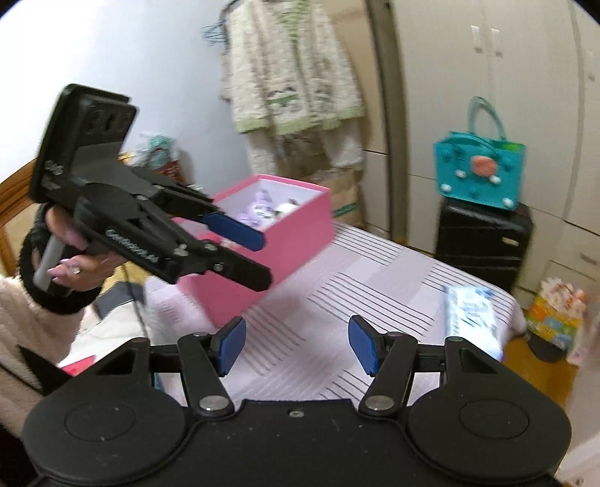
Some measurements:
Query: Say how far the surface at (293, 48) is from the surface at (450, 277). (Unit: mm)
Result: Approximately 991 mm
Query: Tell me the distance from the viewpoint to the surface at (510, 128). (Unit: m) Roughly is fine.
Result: Approximately 0.64 m
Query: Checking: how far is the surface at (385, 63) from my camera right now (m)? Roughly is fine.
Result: Approximately 0.78 m
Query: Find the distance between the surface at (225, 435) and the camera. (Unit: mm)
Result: Approximately 48 mm
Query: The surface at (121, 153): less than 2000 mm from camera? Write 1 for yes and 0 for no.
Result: 1
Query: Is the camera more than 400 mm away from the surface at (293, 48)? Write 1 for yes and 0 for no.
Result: 1
